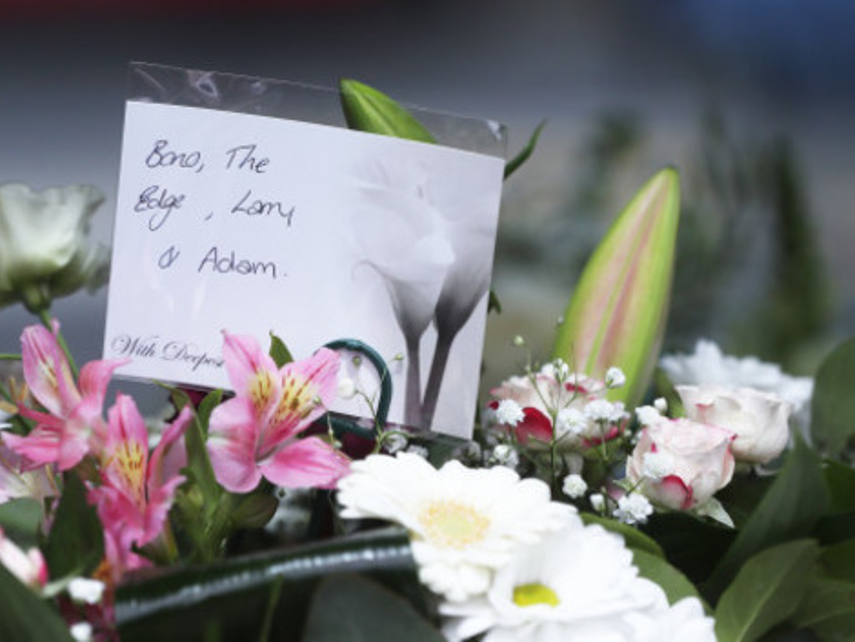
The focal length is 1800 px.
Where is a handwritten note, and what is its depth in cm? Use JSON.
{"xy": [301, 251], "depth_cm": 54.8}
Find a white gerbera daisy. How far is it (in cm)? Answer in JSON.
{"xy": [453, 515], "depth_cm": 47.3}
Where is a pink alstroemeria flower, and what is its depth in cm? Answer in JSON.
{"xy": [137, 477], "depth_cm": 47.6}
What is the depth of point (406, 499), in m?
0.472
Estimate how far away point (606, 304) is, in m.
0.609
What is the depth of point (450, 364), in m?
0.550
